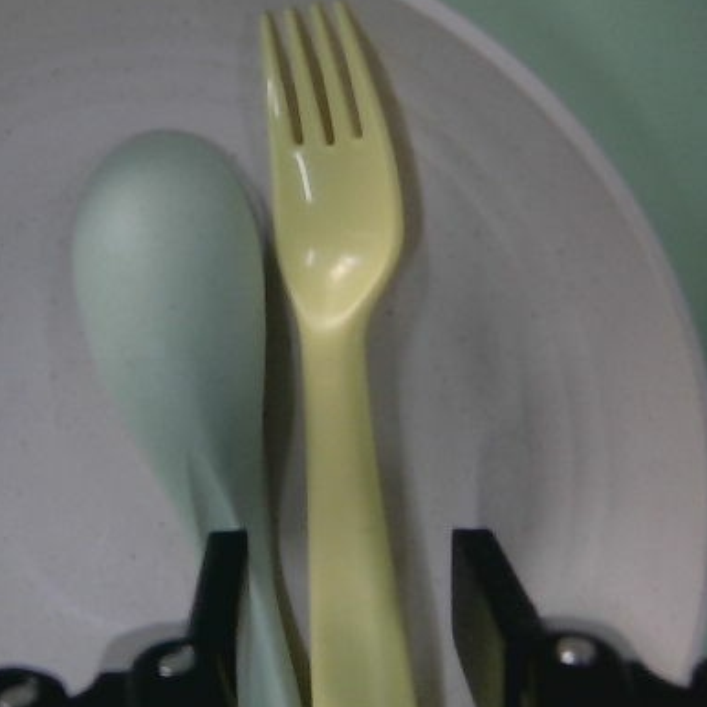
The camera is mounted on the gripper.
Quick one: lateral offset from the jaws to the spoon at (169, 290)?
Left: 33 mm.
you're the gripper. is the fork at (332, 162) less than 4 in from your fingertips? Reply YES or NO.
YES.
